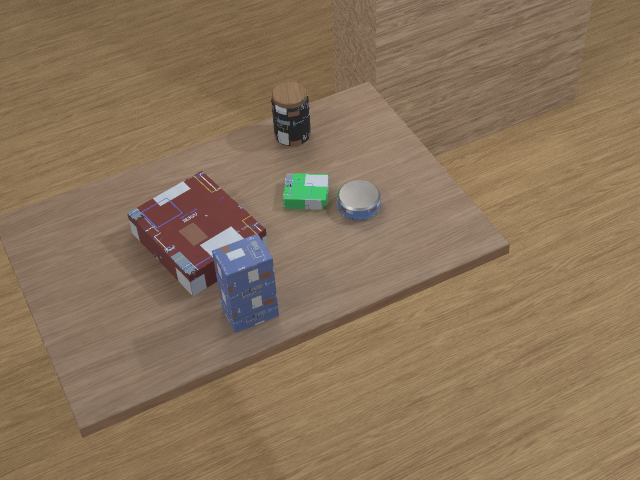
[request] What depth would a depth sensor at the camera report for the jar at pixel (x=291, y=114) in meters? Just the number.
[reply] 2.14
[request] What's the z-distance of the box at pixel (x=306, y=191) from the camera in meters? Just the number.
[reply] 2.08
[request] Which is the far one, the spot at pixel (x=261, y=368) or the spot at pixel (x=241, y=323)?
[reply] spot at pixel (x=261, y=368)
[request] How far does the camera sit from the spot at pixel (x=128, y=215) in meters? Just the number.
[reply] 2.02
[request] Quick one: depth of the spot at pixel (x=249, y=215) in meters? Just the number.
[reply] 2.00
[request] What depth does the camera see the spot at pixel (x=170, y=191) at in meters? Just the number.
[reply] 2.05
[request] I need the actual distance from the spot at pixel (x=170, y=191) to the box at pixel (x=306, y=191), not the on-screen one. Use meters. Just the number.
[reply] 0.27
